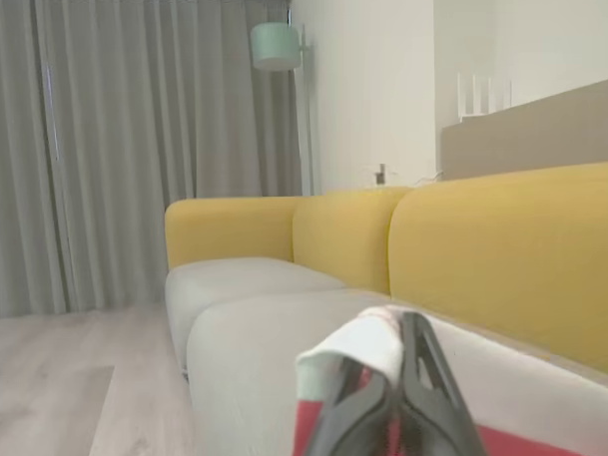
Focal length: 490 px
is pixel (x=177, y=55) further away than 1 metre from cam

Yep.

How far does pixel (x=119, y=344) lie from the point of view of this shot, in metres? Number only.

2.37

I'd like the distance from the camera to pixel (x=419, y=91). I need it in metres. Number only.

1.90

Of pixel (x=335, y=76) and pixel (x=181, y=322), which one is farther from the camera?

pixel (x=335, y=76)

